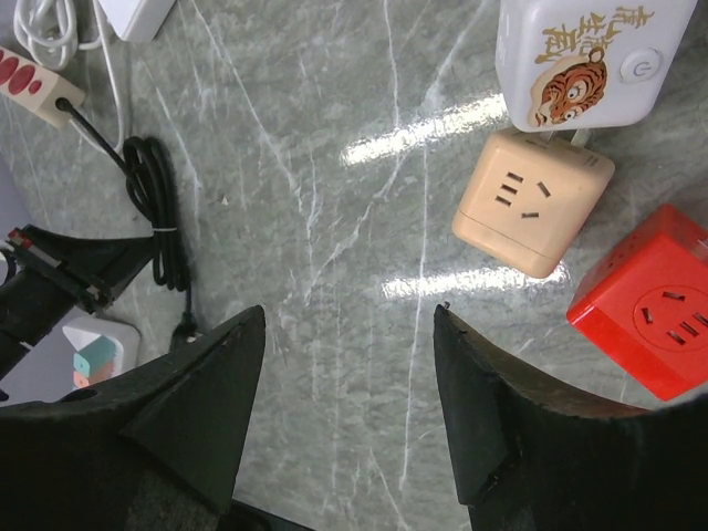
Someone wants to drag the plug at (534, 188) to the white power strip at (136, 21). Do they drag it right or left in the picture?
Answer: Left
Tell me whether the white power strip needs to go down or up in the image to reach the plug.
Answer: Down
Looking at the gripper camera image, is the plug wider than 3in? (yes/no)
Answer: No
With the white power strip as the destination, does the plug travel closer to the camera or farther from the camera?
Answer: Farther
